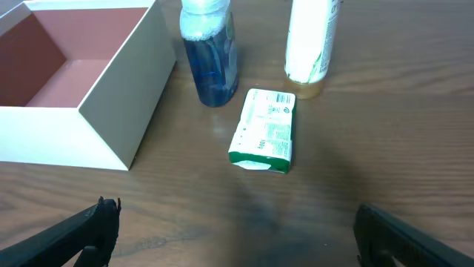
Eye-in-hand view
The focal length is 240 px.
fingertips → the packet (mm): 141
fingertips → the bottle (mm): 180
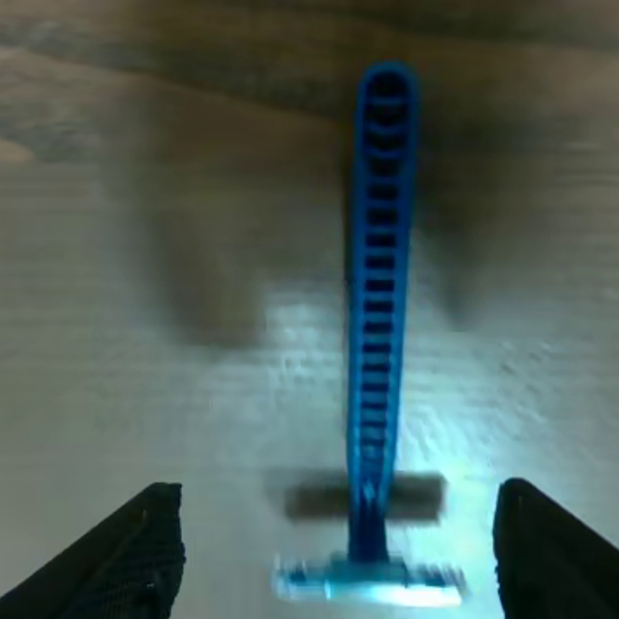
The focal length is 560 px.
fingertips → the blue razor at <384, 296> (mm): 41
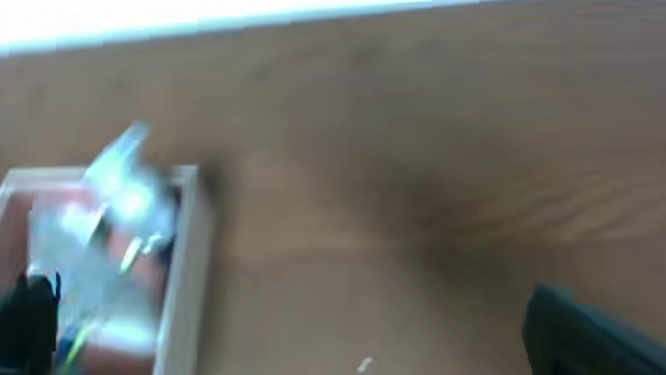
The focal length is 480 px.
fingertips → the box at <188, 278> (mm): 342
